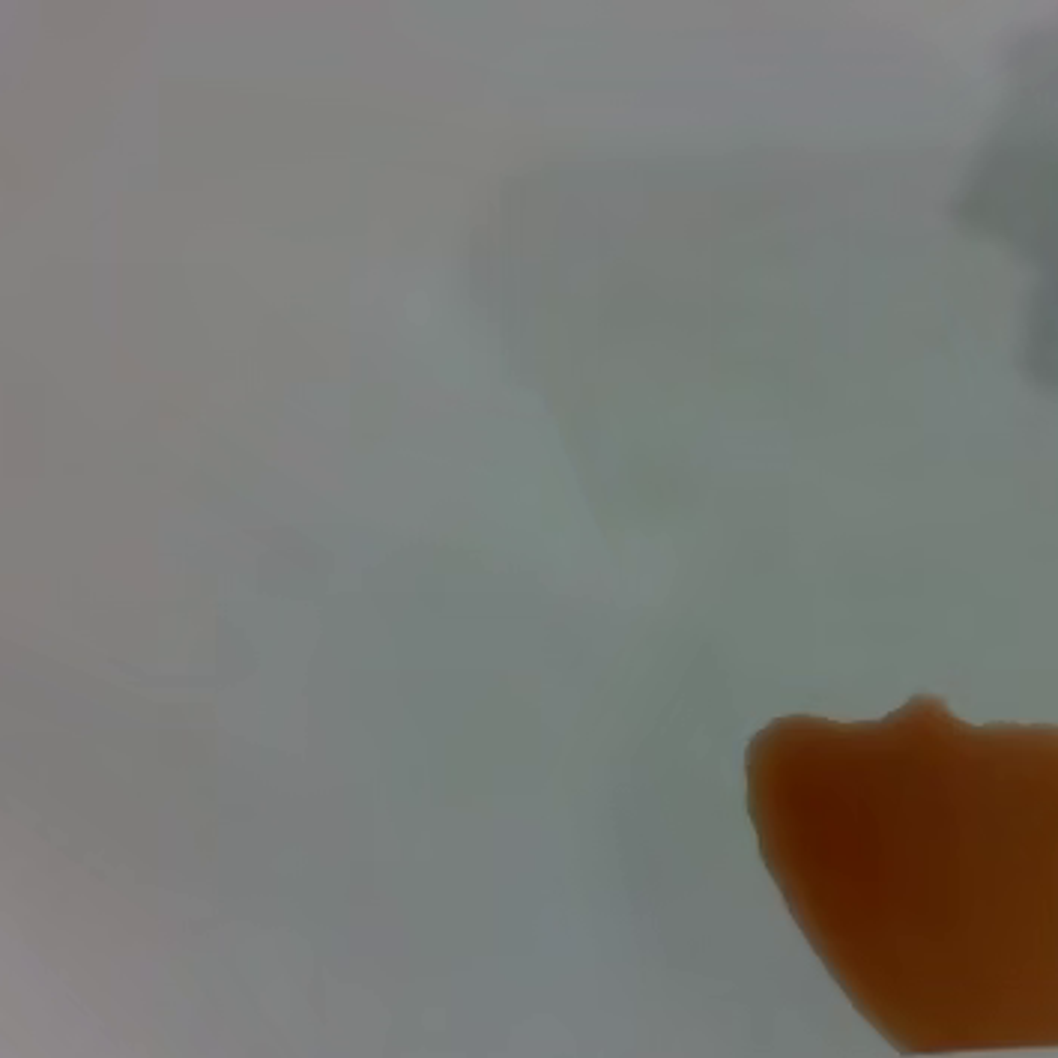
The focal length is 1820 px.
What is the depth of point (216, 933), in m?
0.224
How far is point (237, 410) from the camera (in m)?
0.257
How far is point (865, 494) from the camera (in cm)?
26.0
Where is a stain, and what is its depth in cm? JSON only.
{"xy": [987, 892], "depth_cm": 23.5}
